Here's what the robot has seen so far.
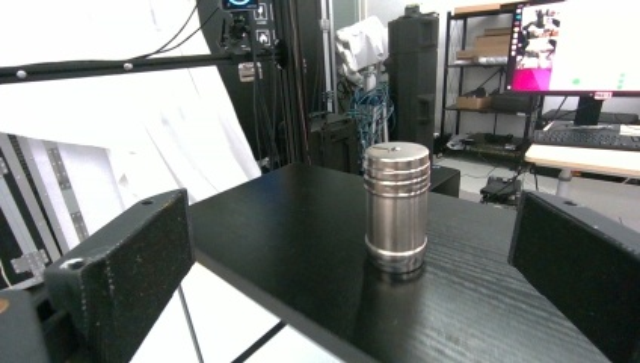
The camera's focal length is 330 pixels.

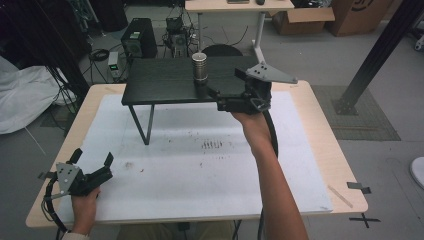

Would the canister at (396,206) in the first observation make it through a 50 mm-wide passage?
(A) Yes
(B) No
(A)
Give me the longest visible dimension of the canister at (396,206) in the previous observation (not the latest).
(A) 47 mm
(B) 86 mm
(B)
